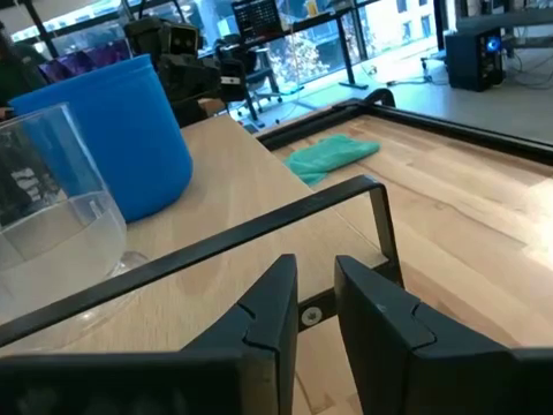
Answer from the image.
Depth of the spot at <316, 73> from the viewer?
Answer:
~190.5 inches
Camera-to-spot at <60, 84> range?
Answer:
~8.2 inches
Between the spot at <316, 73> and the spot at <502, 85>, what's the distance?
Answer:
~88.1 inches
